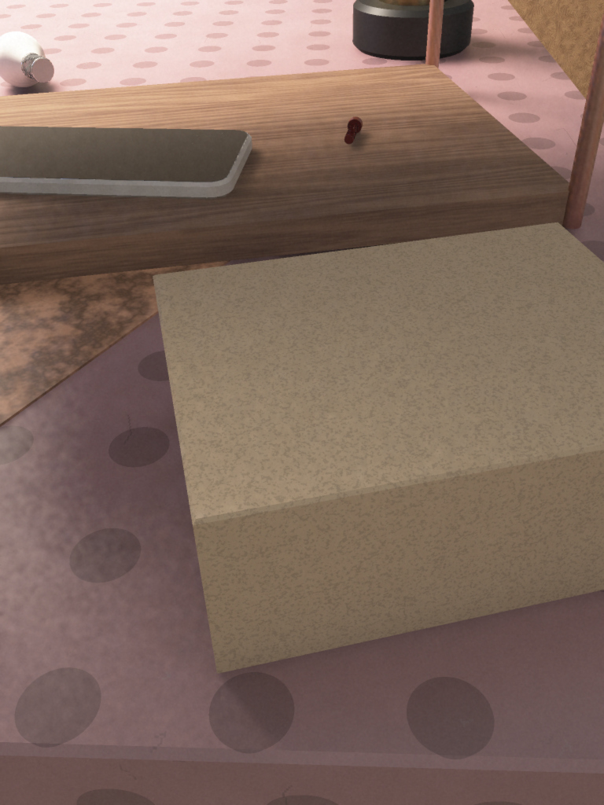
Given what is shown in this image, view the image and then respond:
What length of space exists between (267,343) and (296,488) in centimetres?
5.3

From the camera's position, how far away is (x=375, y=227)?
344 millimetres

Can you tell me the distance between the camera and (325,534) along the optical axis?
0.160 m

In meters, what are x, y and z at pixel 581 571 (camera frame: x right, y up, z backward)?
(0.069, -0.042, -0.190)

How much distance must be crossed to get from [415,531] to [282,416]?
3.9cm

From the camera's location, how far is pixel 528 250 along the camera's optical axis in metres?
0.233

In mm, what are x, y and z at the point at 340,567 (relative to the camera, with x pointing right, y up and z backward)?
(8, -36, -168)

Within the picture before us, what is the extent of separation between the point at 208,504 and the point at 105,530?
0.078 metres

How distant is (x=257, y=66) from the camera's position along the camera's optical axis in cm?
59.0

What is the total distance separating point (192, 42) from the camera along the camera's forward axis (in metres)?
0.653

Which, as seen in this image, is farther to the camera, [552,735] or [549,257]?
[549,257]

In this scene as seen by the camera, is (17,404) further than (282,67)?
No

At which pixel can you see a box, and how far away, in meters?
(389,435), 0.168 meters

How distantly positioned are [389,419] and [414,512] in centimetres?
2.2

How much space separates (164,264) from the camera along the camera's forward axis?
337 mm

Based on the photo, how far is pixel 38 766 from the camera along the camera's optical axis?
172 mm

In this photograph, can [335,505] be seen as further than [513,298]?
No

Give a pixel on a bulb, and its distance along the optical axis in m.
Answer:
(23, 60), 0.531 m

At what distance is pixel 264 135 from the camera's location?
1.370 feet
